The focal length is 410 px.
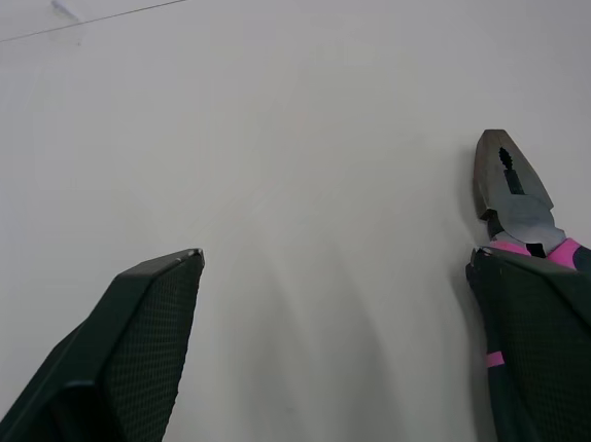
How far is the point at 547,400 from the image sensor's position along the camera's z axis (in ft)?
0.232

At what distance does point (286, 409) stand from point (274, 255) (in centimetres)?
6.2

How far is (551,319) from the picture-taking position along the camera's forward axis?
0.070 meters

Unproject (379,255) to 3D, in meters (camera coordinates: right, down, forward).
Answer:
(0.036, 0.015, 0.179)

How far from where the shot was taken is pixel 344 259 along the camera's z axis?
178 mm

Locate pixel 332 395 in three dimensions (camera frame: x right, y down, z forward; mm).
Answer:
(14, 67, 154)

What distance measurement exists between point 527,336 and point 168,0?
10.51 inches

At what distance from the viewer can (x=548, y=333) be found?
70 millimetres

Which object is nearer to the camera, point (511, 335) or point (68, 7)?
point (511, 335)

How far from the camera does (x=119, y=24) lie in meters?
0.245

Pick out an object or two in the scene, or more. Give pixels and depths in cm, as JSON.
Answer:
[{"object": "pliers", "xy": [519, 201], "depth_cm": 16.0}]

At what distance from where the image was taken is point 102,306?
0.219ft

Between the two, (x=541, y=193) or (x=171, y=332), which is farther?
(x=541, y=193)

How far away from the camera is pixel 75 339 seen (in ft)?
0.202

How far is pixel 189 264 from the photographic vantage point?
0.314 feet

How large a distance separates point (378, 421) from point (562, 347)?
100 millimetres

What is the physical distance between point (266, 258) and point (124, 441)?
118 mm

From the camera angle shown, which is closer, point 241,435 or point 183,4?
point 241,435
